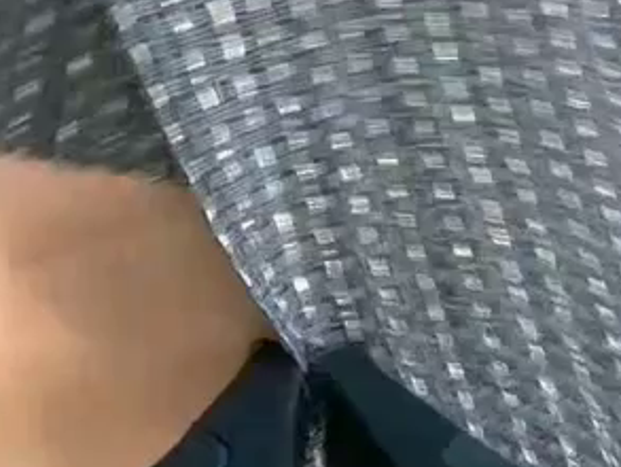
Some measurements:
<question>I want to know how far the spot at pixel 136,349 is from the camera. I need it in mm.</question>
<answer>100</answer>
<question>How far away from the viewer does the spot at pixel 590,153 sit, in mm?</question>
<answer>116</answer>
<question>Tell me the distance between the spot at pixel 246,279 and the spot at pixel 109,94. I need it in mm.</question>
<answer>34</answer>
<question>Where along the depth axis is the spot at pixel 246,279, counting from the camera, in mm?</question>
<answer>102</answer>
